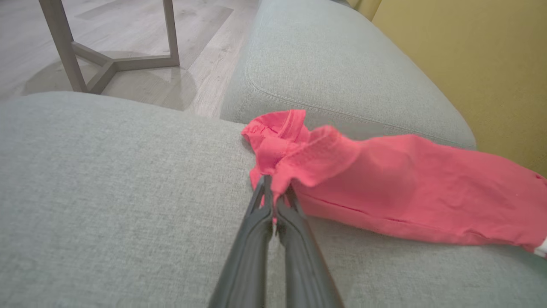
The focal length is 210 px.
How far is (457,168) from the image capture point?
19.0 cm

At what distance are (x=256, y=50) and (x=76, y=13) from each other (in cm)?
139.6

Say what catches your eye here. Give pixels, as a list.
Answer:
- garment (406, 188)

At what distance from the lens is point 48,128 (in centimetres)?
17.0

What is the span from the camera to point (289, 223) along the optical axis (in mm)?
75

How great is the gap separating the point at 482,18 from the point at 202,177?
82.6cm

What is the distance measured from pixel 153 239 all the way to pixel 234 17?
196.7 centimetres

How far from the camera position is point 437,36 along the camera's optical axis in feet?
2.181

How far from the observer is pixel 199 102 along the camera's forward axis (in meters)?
0.824

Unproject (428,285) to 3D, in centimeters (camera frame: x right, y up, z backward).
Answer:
(10.9, -8.6, -14.1)

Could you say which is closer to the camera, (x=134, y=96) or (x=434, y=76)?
(x=434, y=76)

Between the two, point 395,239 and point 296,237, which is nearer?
point 296,237

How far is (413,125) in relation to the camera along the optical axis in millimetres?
395

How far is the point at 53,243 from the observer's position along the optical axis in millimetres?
112

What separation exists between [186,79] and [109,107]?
0.788 metres

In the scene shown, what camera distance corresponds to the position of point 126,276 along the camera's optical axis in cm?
11.0

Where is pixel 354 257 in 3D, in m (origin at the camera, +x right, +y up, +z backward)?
(0.057, -0.066, -0.144)

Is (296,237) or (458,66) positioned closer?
(296,237)
